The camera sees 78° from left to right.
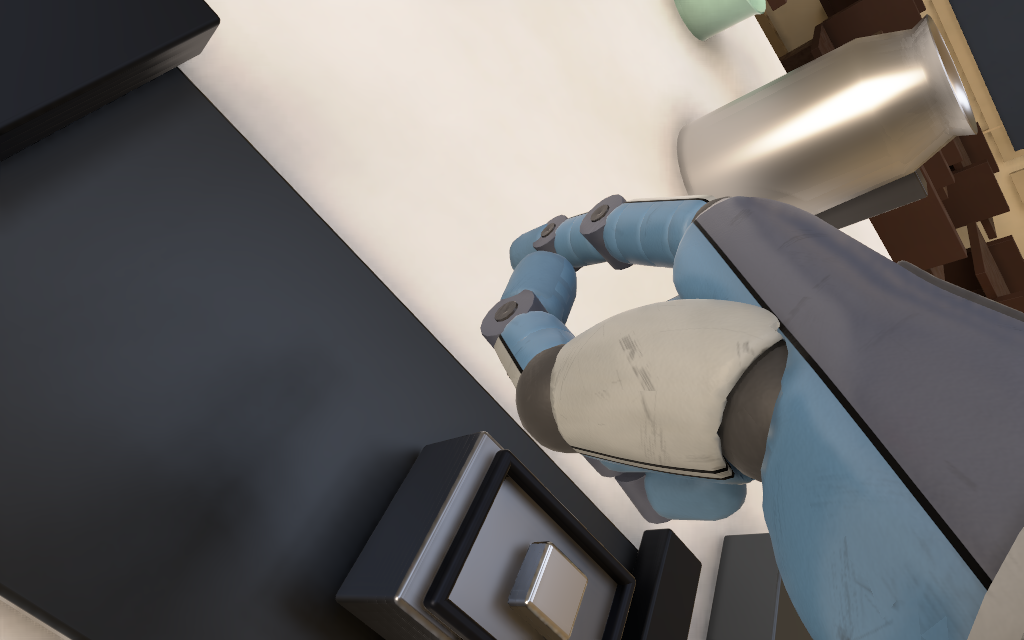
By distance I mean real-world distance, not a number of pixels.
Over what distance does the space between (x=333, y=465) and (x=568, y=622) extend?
8.8cm

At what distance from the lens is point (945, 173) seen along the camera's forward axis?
7.513 ft

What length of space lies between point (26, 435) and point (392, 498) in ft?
0.344

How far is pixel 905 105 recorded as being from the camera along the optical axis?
39.5 centimetres

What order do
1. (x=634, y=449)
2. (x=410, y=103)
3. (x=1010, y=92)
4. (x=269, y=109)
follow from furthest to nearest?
(x=1010, y=92), (x=410, y=103), (x=269, y=109), (x=634, y=449)

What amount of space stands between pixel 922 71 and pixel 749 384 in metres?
0.415

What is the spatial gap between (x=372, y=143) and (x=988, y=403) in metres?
0.256

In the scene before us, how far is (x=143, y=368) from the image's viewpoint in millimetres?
175

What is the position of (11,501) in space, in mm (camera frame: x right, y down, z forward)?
(-116, 42, 147)

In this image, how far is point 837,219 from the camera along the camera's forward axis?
49.3cm

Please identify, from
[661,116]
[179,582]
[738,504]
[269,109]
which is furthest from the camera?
[661,116]

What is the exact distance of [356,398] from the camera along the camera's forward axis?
21.8cm

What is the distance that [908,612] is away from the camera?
0.054m

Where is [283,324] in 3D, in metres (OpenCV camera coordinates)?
(-0.075, 0.001, 0.207)

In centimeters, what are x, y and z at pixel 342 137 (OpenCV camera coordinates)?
(-7.1, -7.6, 26.5)

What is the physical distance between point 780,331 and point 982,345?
2.2 cm

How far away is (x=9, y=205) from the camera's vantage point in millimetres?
164

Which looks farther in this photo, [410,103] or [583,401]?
[410,103]

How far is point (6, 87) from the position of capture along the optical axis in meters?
0.153

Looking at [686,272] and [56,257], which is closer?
[686,272]

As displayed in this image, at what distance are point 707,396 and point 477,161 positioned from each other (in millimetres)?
262

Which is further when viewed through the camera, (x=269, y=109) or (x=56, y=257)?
(x=269, y=109)

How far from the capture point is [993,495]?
5.2 centimetres
